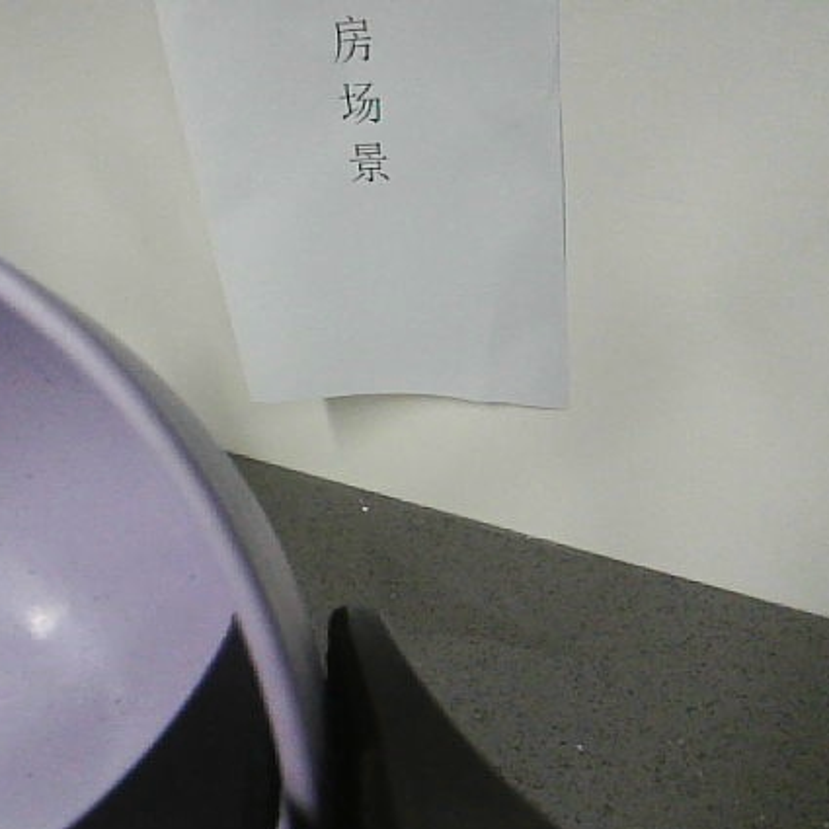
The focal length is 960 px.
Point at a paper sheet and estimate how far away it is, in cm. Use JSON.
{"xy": [375, 141], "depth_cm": 51.4}
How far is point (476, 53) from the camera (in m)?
0.47
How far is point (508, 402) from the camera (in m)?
0.59
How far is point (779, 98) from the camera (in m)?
0.41
